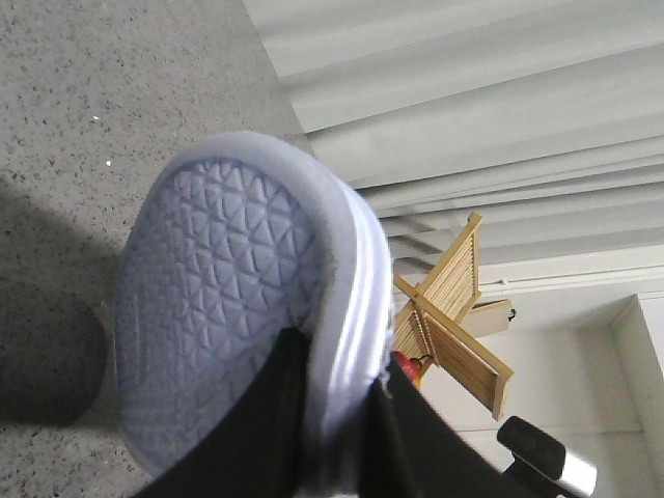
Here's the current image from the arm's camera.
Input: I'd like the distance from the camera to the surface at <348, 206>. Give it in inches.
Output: 4.5 inches.
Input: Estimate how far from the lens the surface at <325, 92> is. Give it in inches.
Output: 29.8 inches.
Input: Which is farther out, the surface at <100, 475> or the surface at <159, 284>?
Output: The surface at <100, 475>.
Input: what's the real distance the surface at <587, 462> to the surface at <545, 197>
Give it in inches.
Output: 32.4 inches.
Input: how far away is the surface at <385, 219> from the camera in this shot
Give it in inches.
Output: 45.1 inches.
